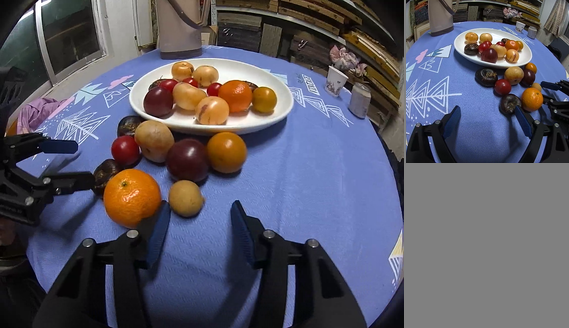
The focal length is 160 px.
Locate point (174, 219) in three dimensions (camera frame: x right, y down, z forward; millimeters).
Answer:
(-21, 45, 124)

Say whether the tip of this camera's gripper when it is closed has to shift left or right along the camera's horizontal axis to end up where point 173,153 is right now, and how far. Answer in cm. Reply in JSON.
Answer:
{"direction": "left", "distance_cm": 2.2}

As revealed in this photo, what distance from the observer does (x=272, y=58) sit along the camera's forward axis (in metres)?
0.464

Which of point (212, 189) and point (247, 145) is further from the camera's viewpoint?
point (247, 145)

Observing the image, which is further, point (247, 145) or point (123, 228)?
point (247, 145)

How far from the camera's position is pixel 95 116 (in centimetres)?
23.3

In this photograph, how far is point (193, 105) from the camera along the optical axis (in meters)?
0.183

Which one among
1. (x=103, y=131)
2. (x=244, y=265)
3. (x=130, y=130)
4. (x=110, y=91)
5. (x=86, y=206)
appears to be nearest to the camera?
(x=244, y=265)

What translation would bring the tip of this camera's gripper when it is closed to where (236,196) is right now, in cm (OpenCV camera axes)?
(3.2, -0.9, 0.6)

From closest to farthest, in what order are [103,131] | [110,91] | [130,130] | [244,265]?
1. [244,265]
2. [130,130]
3. [103,131]
4. [110,91]

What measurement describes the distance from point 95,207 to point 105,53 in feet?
5.115

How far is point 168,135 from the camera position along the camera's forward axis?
0.460ft

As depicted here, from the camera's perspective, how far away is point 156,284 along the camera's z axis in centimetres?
8.9

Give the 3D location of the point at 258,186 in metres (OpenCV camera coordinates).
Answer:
(0.056, 0.019, 0.140)

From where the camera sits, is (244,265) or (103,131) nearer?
(244,265)

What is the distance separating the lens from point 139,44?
3.679 feet

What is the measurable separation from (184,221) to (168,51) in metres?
0.537

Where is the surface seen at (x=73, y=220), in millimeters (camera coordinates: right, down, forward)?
(-134, 57, 117)

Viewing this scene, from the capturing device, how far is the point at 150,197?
102 mm

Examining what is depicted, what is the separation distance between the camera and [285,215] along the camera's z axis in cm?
12.0

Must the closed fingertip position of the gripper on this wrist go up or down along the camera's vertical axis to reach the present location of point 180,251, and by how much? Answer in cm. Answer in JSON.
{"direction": "down", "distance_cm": 2.9}

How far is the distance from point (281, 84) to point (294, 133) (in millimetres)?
98

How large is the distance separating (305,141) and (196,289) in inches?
8.37

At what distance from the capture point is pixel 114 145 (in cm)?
14.3

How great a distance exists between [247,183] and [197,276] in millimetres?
94

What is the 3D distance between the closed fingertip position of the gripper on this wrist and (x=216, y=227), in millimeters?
22

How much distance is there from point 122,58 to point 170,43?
1112 mm
